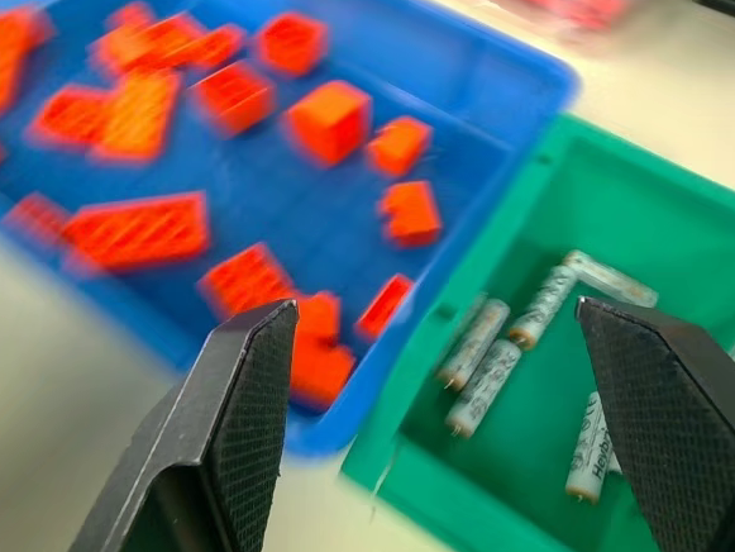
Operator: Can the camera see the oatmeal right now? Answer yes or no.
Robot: no
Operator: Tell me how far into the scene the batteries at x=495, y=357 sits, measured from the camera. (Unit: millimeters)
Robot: 232 mm
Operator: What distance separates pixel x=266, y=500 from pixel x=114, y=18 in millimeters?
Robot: 371 mm
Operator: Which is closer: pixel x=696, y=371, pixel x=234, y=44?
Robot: pixel x=696, y=371
